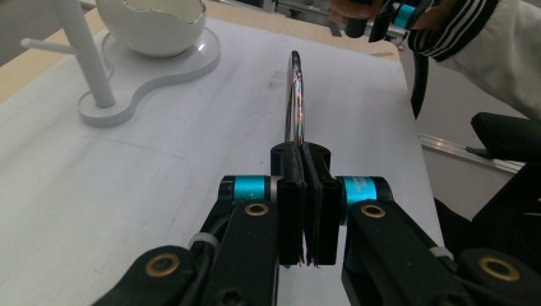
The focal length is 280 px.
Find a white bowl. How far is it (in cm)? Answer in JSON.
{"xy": [158, 26], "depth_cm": 33.1}
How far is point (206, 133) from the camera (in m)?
0.33
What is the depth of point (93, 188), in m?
0.27
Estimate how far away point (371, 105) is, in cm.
41.2
